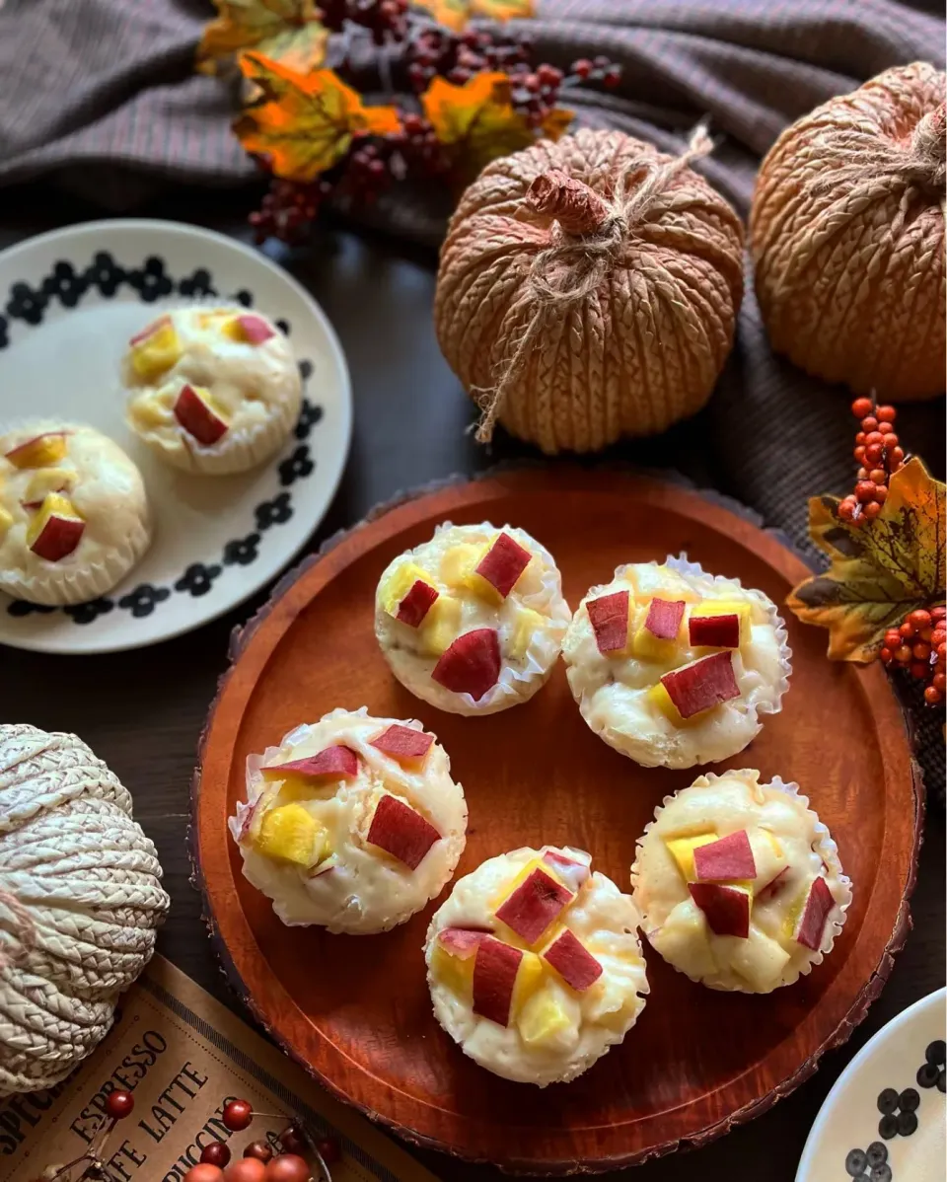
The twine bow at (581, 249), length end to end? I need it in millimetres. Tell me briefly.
Approximately 116 millimeters.
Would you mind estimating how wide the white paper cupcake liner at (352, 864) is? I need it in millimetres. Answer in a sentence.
That'd be about 65 millimeters.
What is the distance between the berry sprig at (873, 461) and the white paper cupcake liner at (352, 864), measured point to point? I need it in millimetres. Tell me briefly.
Close to 198 millimeters.
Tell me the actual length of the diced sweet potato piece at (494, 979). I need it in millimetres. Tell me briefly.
Around 23 millimeters long.
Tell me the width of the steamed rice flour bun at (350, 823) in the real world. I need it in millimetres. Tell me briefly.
Around 66 millimeters, I'd say.
